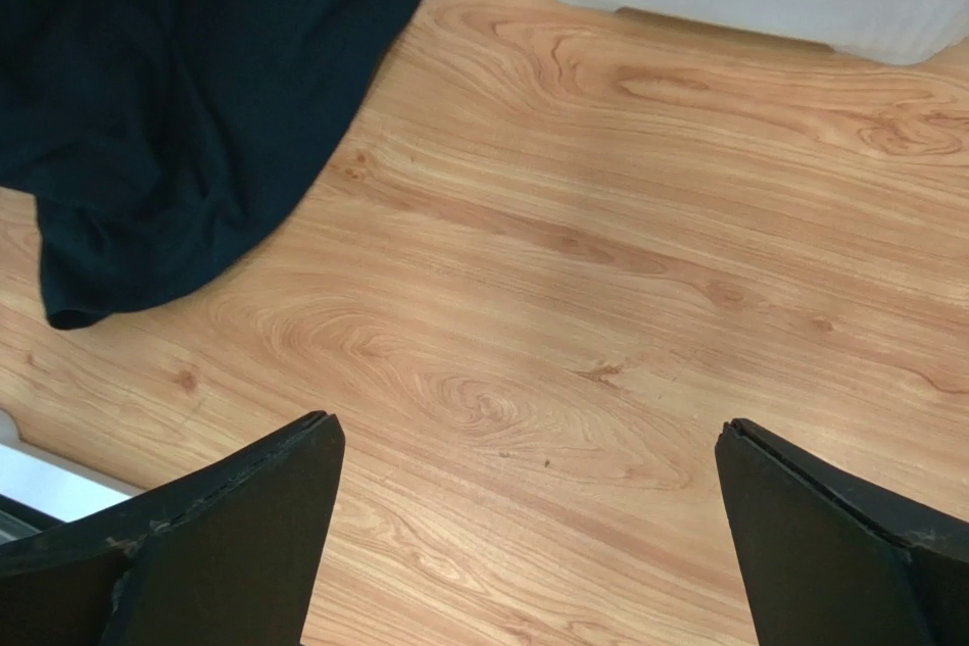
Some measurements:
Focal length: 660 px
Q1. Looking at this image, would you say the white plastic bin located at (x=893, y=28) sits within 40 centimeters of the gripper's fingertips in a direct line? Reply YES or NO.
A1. YES

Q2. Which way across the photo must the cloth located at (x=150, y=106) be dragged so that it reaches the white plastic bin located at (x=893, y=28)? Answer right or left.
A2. right

